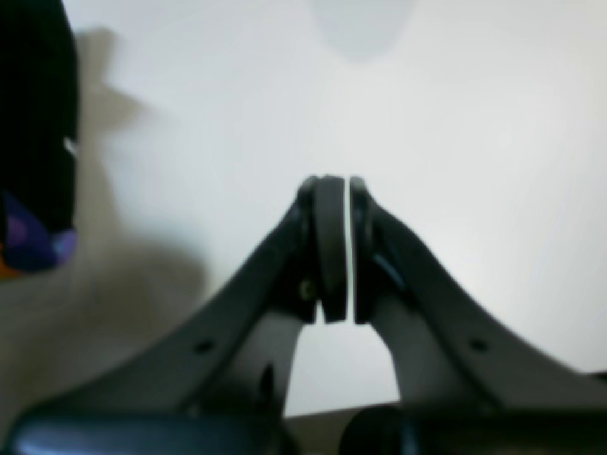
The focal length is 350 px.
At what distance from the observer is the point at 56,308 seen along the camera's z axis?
0.681 ft

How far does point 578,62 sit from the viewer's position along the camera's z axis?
0.907ft

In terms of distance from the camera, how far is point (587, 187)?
0.250m

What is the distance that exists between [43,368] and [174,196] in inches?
4.50

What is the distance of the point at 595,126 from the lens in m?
0.264

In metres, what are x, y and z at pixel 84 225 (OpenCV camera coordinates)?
(-0.127, -0.001, 0.219)

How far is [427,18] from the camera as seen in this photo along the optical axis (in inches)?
10.76

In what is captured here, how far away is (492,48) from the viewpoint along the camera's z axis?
272 mm

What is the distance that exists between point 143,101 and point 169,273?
0.378 feet

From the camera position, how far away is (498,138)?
25.4 cm

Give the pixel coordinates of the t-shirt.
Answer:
[3,114]

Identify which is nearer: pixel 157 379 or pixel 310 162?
pixel 157 379

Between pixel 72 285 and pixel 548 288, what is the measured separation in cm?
30.8

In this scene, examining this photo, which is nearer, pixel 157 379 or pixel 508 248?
pixel 157 379

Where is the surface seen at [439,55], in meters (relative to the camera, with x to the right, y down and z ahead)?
(0.109, -0.138, 0.266)

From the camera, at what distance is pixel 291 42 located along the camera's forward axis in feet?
0.847
